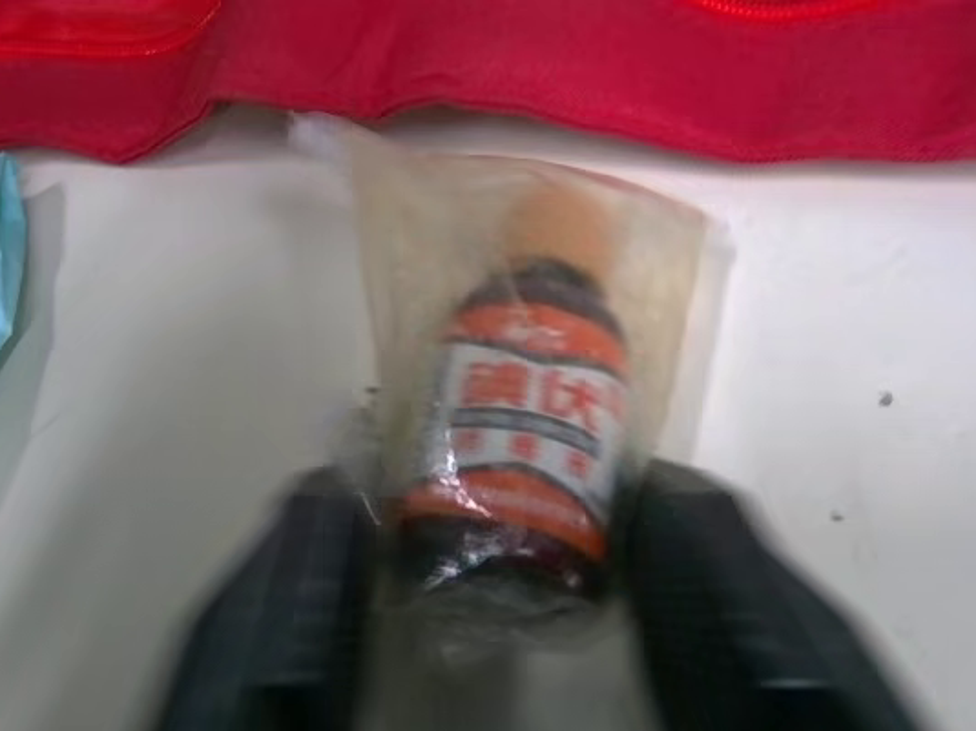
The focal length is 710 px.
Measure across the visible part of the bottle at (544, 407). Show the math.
Physical size ≈ 2.4 cm
Edges: (435, 394), (625, 417)
Size in pixels = √((625 - 435)² + (417 - 394)²) = 191 px
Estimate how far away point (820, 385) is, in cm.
11.2
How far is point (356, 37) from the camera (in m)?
0.14
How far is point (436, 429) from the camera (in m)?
0.09
